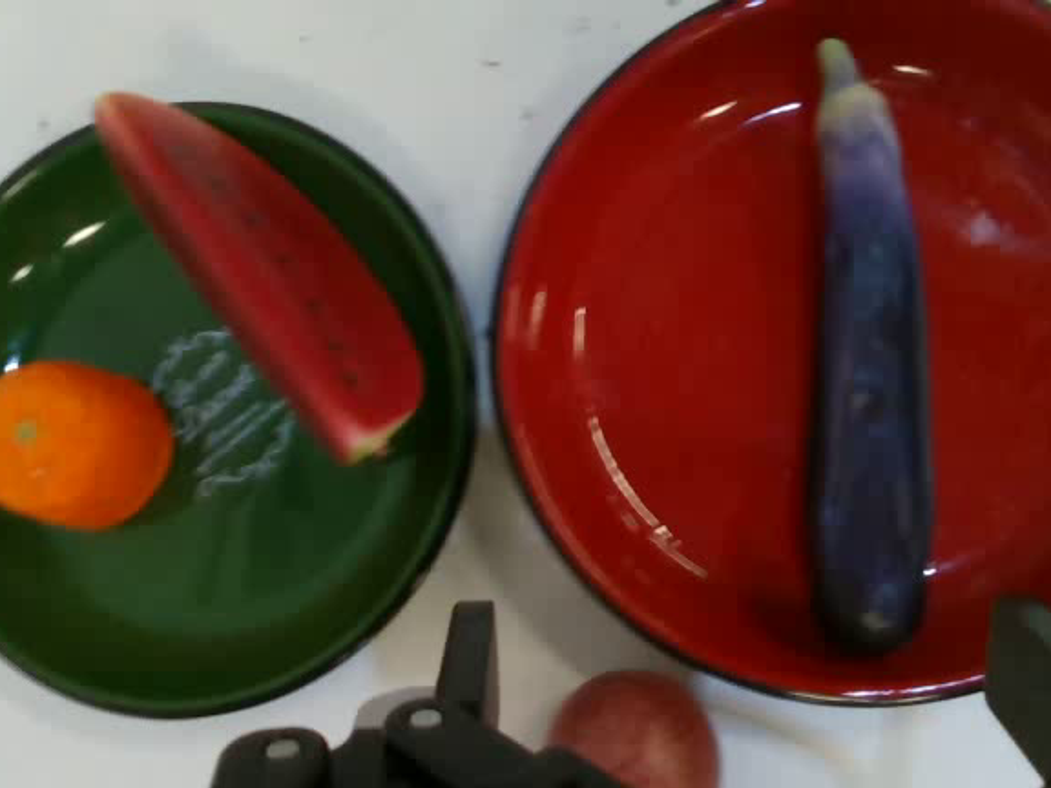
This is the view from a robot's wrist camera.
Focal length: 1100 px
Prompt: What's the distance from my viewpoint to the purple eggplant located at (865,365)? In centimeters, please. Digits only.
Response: 36.9

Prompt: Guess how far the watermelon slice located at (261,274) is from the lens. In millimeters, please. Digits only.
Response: 345

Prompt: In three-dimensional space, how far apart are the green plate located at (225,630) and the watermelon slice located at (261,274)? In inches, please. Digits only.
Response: 5.8

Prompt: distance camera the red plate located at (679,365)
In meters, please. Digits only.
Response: 0.405

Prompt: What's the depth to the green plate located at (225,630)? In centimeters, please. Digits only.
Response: 41.6

